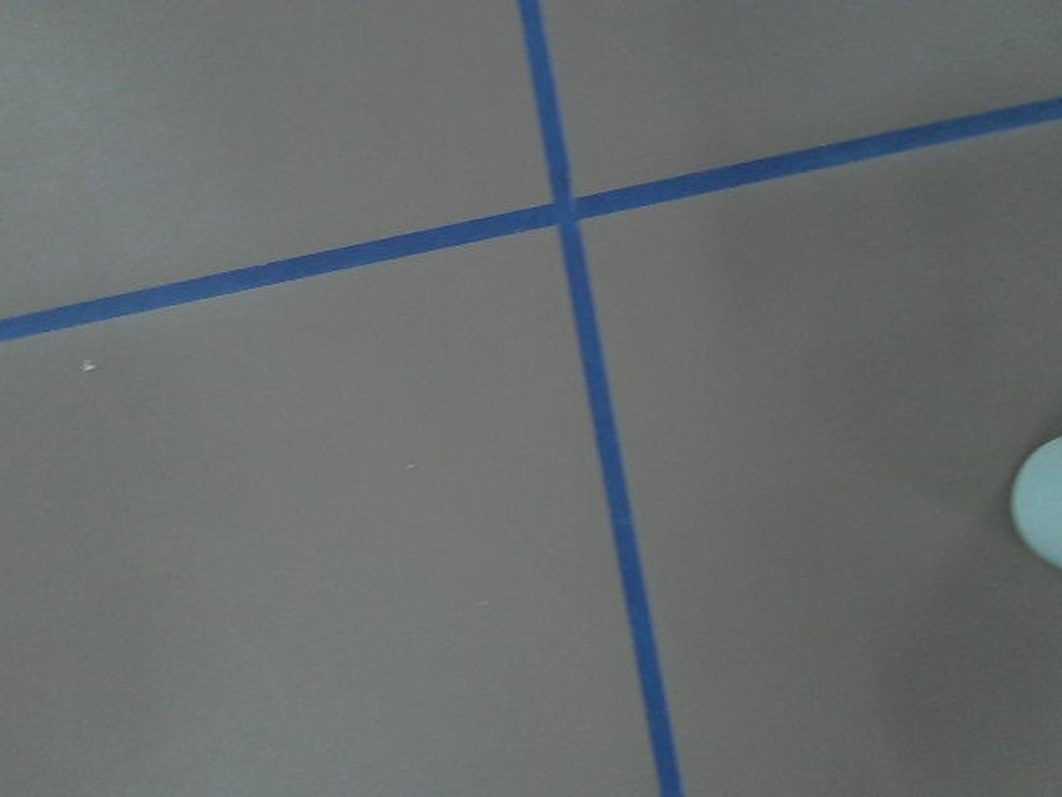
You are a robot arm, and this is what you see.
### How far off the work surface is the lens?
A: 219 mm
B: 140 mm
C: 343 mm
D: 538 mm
C: 343 mm

